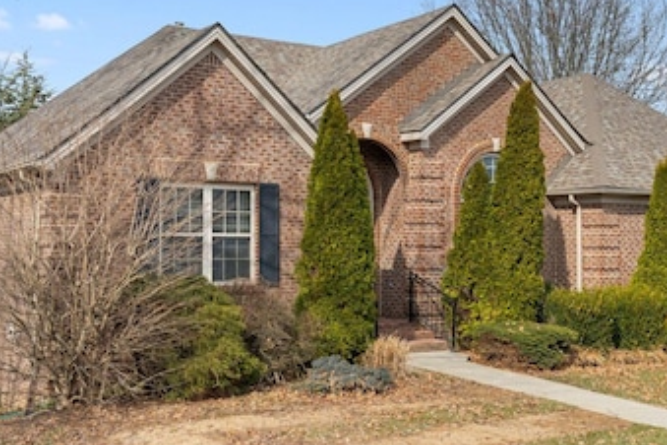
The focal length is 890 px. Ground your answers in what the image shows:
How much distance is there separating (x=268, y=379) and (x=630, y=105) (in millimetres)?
14694

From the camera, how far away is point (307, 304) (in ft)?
48.6

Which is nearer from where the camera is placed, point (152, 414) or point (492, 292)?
point (152, 414)

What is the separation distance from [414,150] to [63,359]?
9.86 metres

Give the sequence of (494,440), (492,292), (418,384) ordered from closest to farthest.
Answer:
(494,440) < (418,384) < (492,292)

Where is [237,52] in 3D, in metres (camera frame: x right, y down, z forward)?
(-1.71, -3.04, 16.01)

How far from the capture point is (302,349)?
13957 mm

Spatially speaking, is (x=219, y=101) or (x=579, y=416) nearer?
(x=579, y=416)

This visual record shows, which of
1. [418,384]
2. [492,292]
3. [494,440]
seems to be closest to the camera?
[494,440]

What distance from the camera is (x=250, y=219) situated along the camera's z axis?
52.8ft

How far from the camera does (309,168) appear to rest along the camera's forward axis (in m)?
16.6

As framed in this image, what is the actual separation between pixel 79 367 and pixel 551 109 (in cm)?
1267

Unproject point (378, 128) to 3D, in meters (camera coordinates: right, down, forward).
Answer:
(1.04, -2.12, 20.07)

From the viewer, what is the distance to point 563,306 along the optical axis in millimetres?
16987

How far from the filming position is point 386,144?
20025 millimetres

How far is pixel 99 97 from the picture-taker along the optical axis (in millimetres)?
16377

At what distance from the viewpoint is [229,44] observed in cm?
1597

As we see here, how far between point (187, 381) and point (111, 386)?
102cm

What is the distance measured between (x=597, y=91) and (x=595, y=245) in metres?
5.95

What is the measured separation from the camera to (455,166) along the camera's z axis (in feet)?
64.5

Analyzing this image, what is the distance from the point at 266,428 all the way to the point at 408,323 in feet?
29.5

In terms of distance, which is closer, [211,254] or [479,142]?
[211,254]

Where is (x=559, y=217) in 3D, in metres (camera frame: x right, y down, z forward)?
(5.22, -0.11, 20.14)
